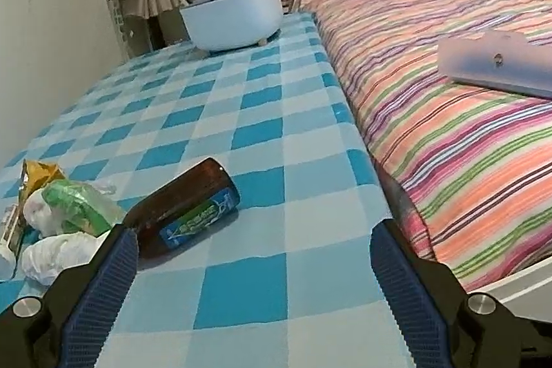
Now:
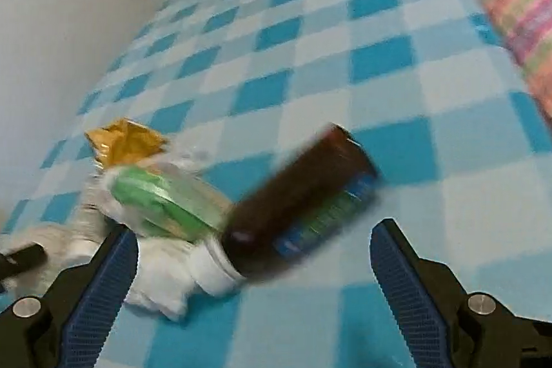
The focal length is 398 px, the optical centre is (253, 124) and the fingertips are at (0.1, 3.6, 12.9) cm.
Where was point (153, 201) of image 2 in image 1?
[75, 202]
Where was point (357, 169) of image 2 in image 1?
[223, 186]
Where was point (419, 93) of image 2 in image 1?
[281, 153]
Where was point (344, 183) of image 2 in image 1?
[212, 195]
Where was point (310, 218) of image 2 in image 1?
[185, 217]
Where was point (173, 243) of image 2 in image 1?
[84, 233]
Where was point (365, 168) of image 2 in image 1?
[229, 187]
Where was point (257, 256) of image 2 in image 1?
[145, 244]
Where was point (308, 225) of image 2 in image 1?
[183, 222]
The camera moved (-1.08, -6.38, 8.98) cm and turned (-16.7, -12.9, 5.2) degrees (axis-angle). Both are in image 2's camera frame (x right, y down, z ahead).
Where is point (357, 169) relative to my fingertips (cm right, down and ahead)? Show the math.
Same point in image 1: (223, 186)
Lens distortion: small
Corrected for the turn = (223, 186) rotated by (16.7, 12.9, -5.2) degrees = (314, 67)
Shift in y = 67 - 169 = -102 px
Pixels from centre = 67 - 124 = -57 px
Depth = (focal length × move down - pixels from centre × move ahead) / shift = (398 × (-6.38) - (-57) × 8.98) / (-102) = (-2539.24 - (-511.86)) / (-102) = -2027.38 / (-102) = 19.9 cm
Right of the camera = (x - centre x) × depth / focal length = (357 - 253) × 19.9 / 398 = 5.2 cm
Down from the camera = (y - centre y) × depth / focal length = (169 - 124) × 19.9 / 398 = 2.2 cm
From the fingertips = (right, down, depth) - fingertips = (5.2, 2.2, 19.9) - (0.1, 3.6, 12.9) = (5.1, -1.4, 7.0) cm
Between the fingers? no
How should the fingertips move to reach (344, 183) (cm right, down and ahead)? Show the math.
Same point in image 1: (212, 195)
Lens distortion: small
Corrected for the turn = (212, 195) rotated by (16.7, 12.9, -5.2) degrees = (304, 77)
Shift in y = 77 - 183 = -106 px
Pixels from centre = 77 - 124 = -47 px
Depth = (focal length × move down - pixels from centre × move ahead) / shift = (398 × (-6.38) - (-47) × 8.98) / (-106) = (-2539.24 - (-422.06)) / (-106) = -2117.18 / (-106) = 20.0 cm
Right of the camera = (x - centre x) × depth / focal length = (344 - 253) × 20.0 / 398 = 4.6 cm
Down from the camera = (y - centre y) × depth / focal length = (183 - 124) × 20.0 / 398 = 3.0 cm
From the fingertips = (right, down, depth) - fingertips = (4.6, 3.0, 20.0) - (0.1, 3.6, 12.9) = (4.5, -0.6, 7.1) cm
Between the fingers? no
